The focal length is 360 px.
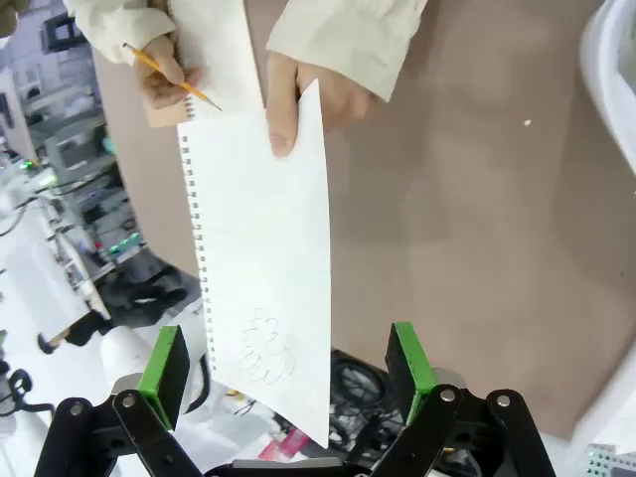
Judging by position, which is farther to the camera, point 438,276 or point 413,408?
point 438,276

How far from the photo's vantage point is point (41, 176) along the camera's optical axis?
1711 millimetres

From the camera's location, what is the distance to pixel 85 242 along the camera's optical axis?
7.708ft

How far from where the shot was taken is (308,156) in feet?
0.68

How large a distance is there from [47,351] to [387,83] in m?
3.05

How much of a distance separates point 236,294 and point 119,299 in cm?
273.7

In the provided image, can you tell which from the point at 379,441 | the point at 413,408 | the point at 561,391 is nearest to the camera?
the point at 413,408

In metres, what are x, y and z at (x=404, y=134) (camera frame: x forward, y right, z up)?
(0.309, 0.079, 0.101)

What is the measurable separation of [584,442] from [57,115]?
280.1 cm

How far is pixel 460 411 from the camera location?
0.10 m

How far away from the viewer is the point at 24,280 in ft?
5.71

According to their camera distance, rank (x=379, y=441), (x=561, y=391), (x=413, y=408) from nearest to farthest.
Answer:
(x=413, y=408) < (x=561, y=391) < (x=379, y=441)

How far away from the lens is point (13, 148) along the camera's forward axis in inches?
71.68

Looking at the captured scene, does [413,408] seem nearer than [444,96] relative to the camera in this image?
Yes

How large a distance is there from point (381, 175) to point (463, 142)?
3.63 inches

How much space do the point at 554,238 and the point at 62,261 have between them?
2.55 m

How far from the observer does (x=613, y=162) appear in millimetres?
204

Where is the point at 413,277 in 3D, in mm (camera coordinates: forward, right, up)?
(388, 106, -34)

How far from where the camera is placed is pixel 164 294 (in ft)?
9.19

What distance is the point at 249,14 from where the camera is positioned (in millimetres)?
327

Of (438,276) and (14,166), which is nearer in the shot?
(438,276)

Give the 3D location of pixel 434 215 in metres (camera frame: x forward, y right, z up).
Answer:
(0.332, 0.112, 0.030)

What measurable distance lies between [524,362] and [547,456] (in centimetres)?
33.8
